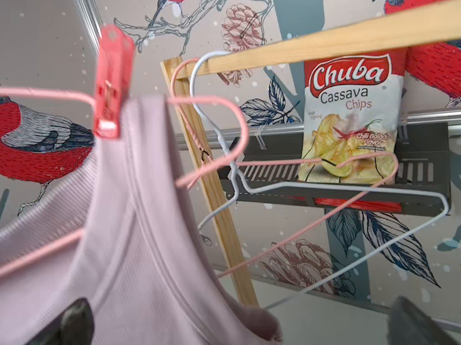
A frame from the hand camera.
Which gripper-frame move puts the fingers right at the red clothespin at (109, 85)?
Left 73mm, up 41mm, forward 98mm
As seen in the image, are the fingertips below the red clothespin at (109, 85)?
Yes
